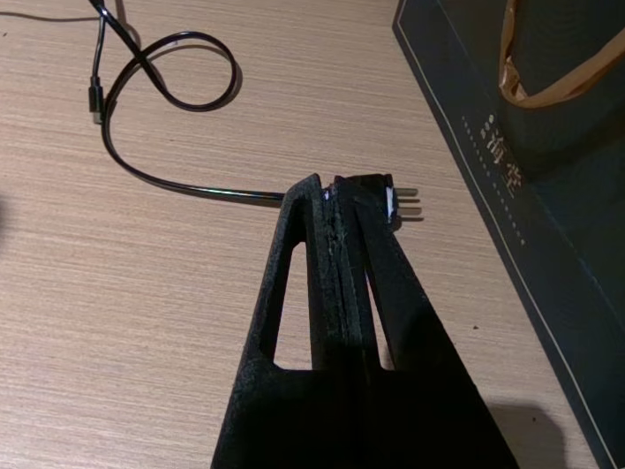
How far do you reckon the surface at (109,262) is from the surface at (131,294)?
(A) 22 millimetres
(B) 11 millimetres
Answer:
A
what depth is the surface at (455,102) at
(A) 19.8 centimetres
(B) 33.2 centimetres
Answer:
B
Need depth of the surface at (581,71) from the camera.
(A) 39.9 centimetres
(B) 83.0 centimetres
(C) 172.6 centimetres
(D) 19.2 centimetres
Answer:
D
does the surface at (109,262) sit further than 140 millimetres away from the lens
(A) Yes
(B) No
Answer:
A
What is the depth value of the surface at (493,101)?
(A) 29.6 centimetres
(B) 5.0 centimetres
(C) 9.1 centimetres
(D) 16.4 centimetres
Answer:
A
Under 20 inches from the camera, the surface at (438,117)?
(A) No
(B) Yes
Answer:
B
